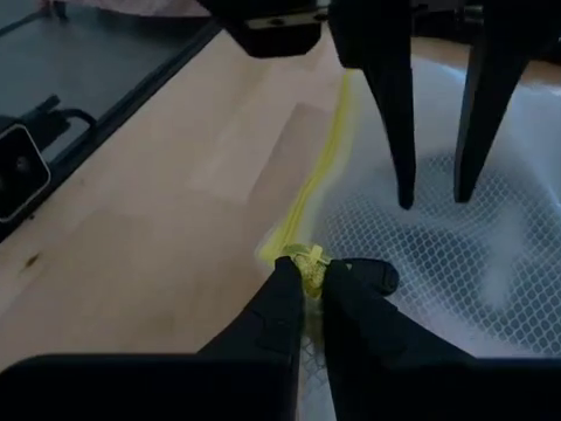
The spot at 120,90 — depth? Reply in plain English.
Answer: I'd say 12.6 inches.
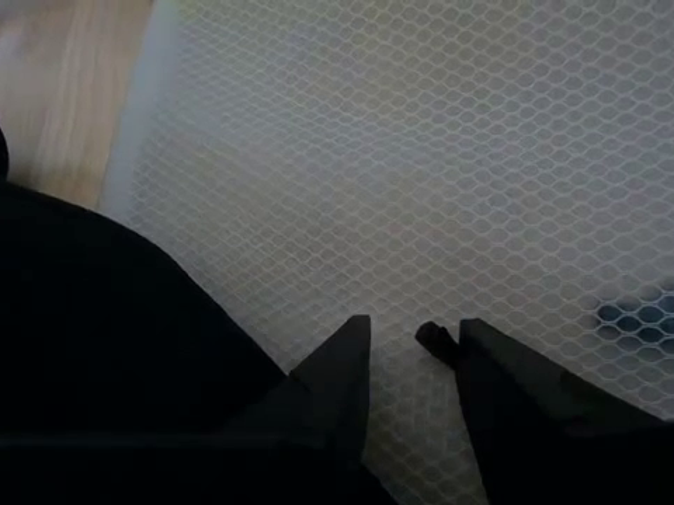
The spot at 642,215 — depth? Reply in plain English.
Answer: I'd say 3.9 inches.
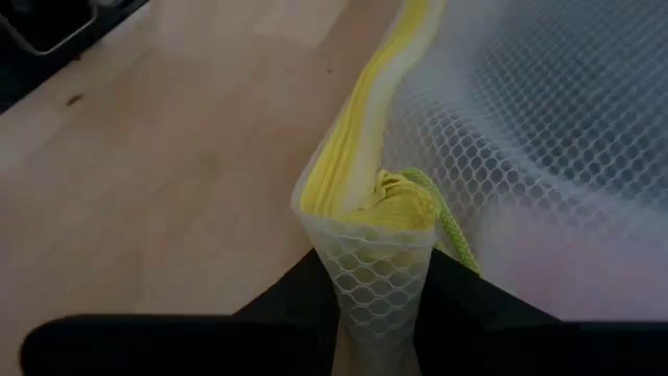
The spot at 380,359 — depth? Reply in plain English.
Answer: I'd say 3.6 inches.
